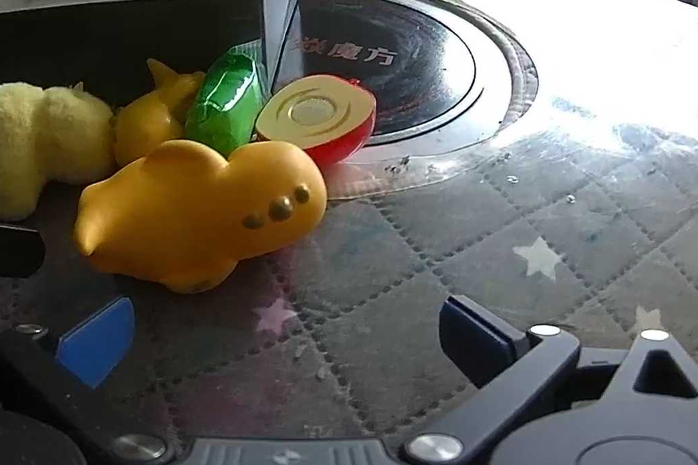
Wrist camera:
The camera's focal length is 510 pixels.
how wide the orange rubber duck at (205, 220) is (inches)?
2.1 in
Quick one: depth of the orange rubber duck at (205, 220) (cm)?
17.1 cm
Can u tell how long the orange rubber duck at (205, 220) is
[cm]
8.7 cm
